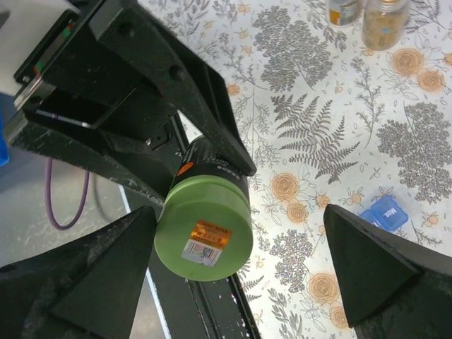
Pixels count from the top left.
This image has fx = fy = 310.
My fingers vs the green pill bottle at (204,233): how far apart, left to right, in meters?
About 0.017 meters left, I think.
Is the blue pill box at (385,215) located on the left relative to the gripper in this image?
No
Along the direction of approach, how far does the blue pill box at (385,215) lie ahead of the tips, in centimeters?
Still 12.1 centimeters.
